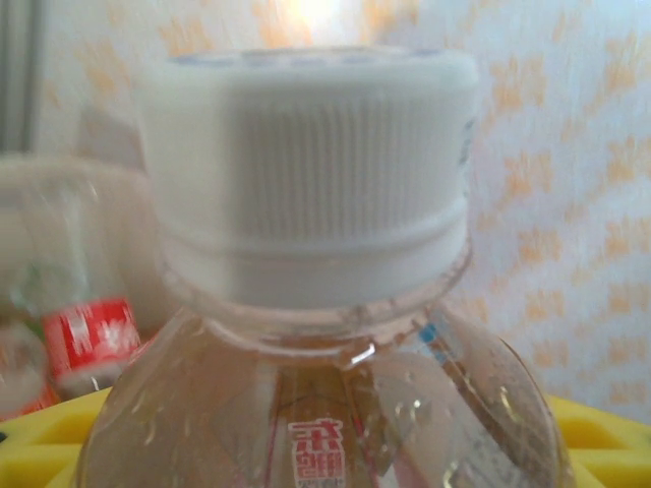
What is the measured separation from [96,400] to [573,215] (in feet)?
1.583

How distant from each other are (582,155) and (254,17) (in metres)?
0.343

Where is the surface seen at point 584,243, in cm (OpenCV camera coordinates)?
(29.9, -0.2, 45.0)

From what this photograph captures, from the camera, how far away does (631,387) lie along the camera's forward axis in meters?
0.567

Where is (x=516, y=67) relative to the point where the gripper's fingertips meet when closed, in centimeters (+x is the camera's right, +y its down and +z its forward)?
(17.6, -19.6, 26.7)

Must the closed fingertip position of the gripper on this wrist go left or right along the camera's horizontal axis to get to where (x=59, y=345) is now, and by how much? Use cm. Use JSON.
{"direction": "left", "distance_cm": 18.9}

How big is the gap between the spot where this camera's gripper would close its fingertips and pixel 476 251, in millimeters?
420

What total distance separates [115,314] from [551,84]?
42.5cm

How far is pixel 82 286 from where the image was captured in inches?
17.06

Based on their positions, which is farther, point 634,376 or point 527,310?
point 634,376

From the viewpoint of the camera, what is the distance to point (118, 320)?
0.302 metres

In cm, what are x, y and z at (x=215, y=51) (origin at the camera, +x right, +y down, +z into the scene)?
(-10.0, -18.4, 37.9)

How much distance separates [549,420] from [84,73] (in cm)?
48.2

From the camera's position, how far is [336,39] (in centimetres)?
36.2

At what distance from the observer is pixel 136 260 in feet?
1.421

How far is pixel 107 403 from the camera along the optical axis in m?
0.074

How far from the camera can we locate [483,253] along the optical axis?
47.1 centimetres

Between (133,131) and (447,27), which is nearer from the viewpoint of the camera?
(447,27)

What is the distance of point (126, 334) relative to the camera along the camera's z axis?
302mm

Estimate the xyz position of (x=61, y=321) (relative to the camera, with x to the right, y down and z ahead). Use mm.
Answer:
(-190, 56, 290)

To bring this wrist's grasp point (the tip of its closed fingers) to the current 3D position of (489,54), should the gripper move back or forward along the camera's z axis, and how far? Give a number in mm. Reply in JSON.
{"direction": "forward", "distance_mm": 263}

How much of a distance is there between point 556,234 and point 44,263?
547 millimetres

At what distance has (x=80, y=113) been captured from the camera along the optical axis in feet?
1.404

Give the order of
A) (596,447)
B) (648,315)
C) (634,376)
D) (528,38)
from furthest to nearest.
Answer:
1. (634,376)
2. (648,315)
3. (528,38)
4. (596,447)

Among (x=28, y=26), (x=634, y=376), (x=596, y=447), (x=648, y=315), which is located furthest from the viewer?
(x=634, y=376)

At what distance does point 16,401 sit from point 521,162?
0.472 meters

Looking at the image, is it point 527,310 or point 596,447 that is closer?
point 596,447
